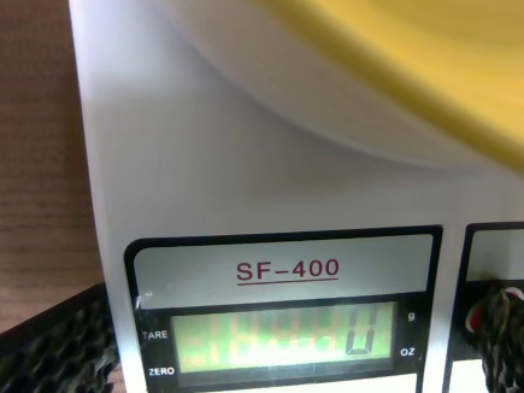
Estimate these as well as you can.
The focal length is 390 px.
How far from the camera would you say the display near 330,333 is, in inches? ~3.6in
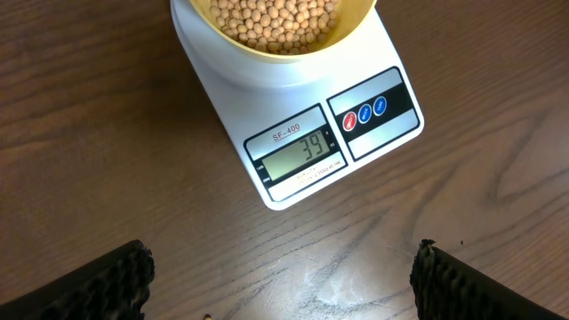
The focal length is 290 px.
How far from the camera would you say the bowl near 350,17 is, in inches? ~7.2in
